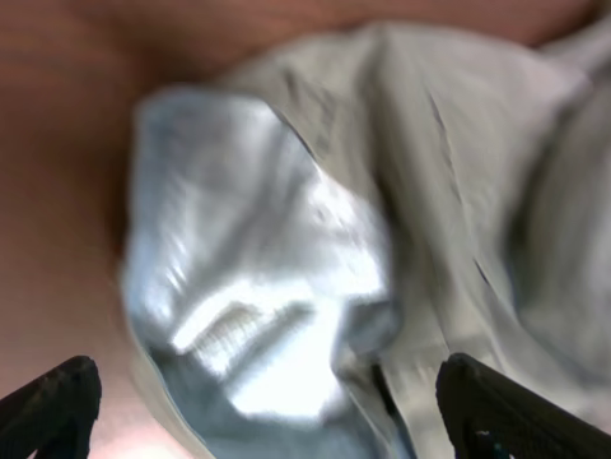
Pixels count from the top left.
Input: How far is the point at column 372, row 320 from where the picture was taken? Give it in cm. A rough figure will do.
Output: ~26 cm
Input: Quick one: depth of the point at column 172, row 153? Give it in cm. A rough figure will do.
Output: ~23 cm
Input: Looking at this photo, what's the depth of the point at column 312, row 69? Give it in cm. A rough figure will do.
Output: ~27 cm
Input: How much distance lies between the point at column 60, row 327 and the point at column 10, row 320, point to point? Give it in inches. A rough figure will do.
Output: ~1 in
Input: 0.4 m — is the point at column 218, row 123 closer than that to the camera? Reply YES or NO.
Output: YES
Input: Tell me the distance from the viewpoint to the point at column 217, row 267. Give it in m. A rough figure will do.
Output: ~0.23 m
